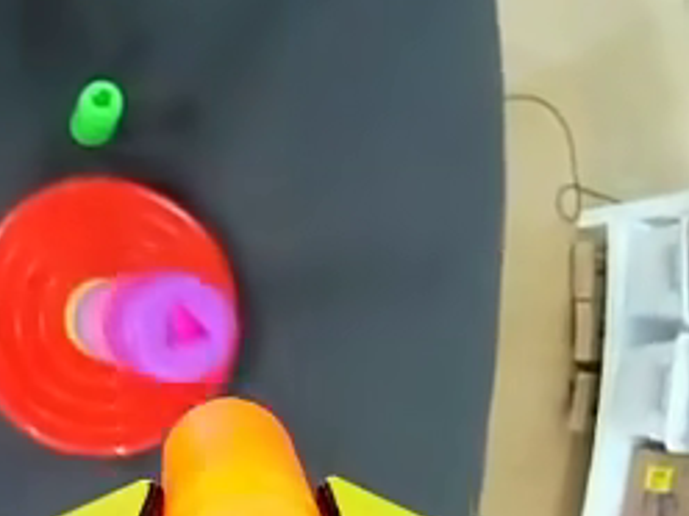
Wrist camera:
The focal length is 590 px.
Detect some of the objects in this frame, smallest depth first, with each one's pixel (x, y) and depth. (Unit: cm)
- purple cylinder: [159, 325]; 16.9 cm
- green cylinder: [98, 112]; 31.8 cm
- white storage bin: [657, 278]; 131.4 cm
- cardboard box: [584, 389]; 140.7 cm
- cardboard box: [587, 314]; 142.0 cm
- cardboard box: [587, 253]; 145.2 cm

